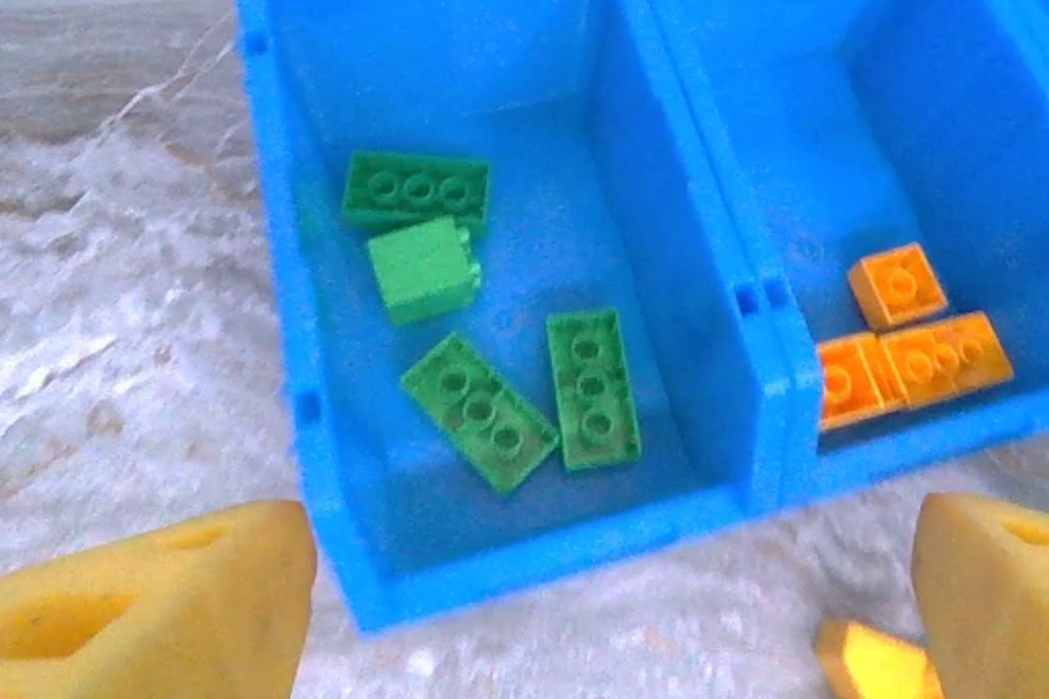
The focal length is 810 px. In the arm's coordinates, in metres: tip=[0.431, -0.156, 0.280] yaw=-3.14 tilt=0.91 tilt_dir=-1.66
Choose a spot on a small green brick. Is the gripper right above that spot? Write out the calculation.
Small green brick: at (491, 424)
Where the gripper would land: (533, 609)
Gap right in the picture ≈ -0.022 m
Gap up in the picture ≈ 0.069 m
Picture right, in the arm's axes = (cos(yaw), sin(yaw)) = (cos(-3.14), sin(-3.14)) = (-1.000, -0.002)
Picture up, in the arm's axes = (-sin(yaw), cos(yaw)) = (0.002, -1.000)
Move = gap right × picture right + gap up × picture up = -0.022 × (-1.000, -0.002) + 0.069 × (0.002, -1.000) = (0.022, -0.069) m
Target = tip + move = (0.431, -0.156) + (0.022, -0.069) = (0.453, -0.225) m
Length of the move = √(0.022² + (-0.069)²) = 0.072 m
Lined up (within 0.02 m)? 0.072 ≥ 0.02, so no
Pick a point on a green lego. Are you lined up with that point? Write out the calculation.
Green lego: at (428, 270)
Where the gripper would land: (533, 609)
Gap right in the picture ≈ -0.052 m
Gap up in the picture ≈ 0.129 m
Picture right, in the arm's axes = (cos(yaw), sin(yaw)) = (cos(-3.14), sin(-3.14)) = (-1.000, -0.002)
Picture up, in the arm's axes = (-sin(yaw), cos(yaw)) = (0.002, -1.000)
Move = gap right × picture right + gap up × picture up = -0.052 × (-1.000, -0.002) + 0.129 × (0.002, -1.000) = (0.052, -0.129) m
Target = tip + move = (0.431, -0.156) + (0.052, -0.129) = (0.483, -0.285) m
Length of the move = √(0.052² + (-0.129)²) = 0.139 m
Lined up (within 0.02 m)? 0.139 ≥ 0.02, so no
